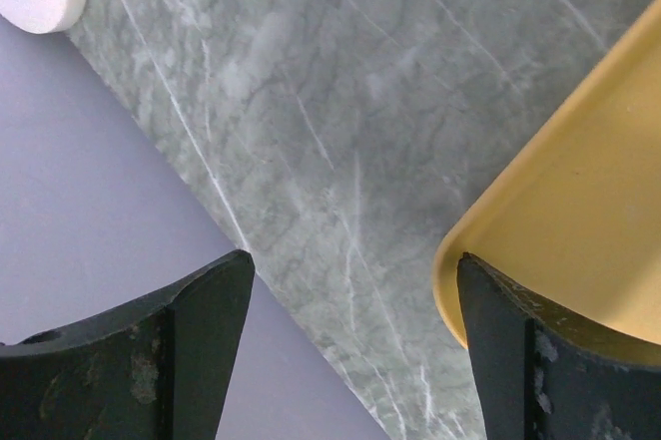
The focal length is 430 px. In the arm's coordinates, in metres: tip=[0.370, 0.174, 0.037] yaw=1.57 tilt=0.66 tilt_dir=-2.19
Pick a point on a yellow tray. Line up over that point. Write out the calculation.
Yellow tray: at (631, 220)
Where the gripper would land: (389, 226)
Error right in the picture ≈ 0.077 m
Error up in the picture ≈ 0.029 m
Picture right, in the arm's axes = (cos(yaw), sin(yaw)) = (cos(1.57), sin(1.57)) = (0.001, 1.000)
Picture up, in the arm's axes = (-sin(yaw), cos(yaw)) = (-1.000, 0.001)
Move = error right × picture right + error up × picture up = 0.077 × (0.001, 1.000) + 0.029 × (-1.000, 0.001) = (-0.029, 0.077) m
Target = tip + move = (0.370, 0.174) + (-0.029, 0.077) = (0.341, 0.251) m
Length of the move = √((-0.029)² + 0.077²) = 0.082 m
Lined up before moving (within 0.02 m)? 0.082 ≥ 0.02, so no
